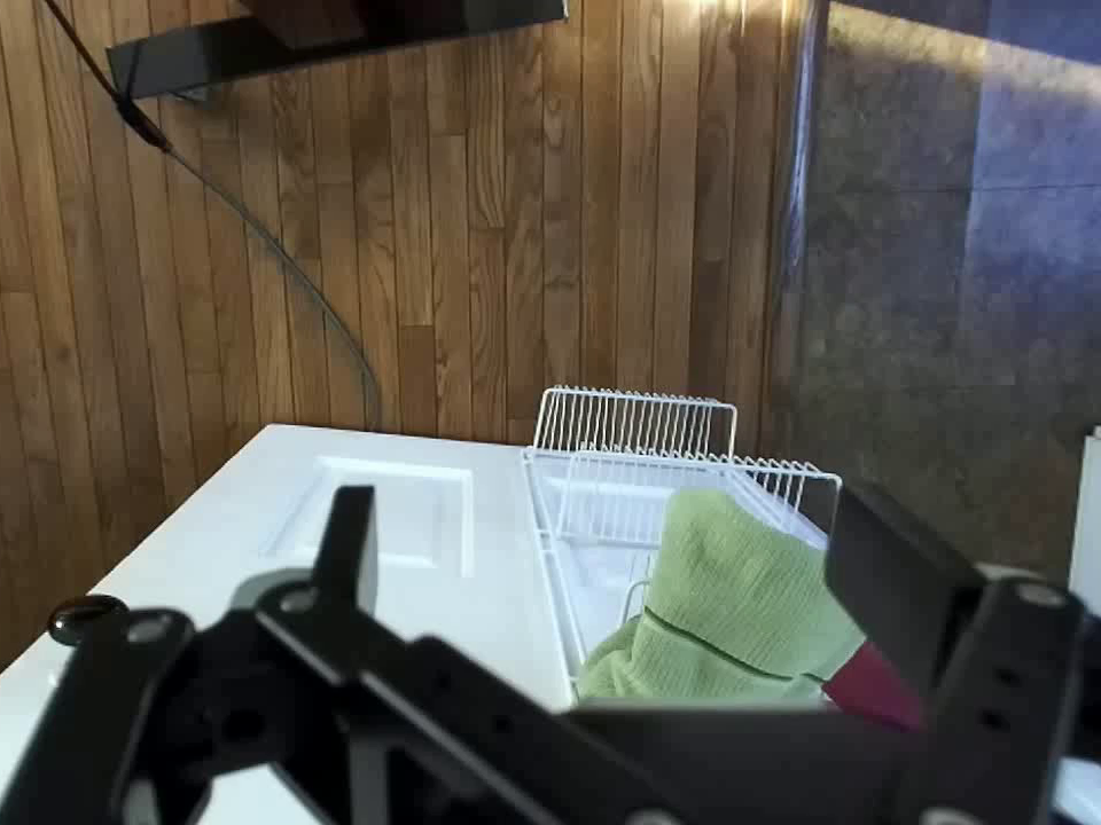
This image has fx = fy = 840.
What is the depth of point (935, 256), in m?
1.218
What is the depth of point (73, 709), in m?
0.094
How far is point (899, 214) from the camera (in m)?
1.211
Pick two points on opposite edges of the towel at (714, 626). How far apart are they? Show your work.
Actual span: about 12.4 cm
Edge pixels: (648, 592), (822, 682)
Span in pixels = sqrt((822 - 648)^2 + (682 - 592)^2) = 196 px
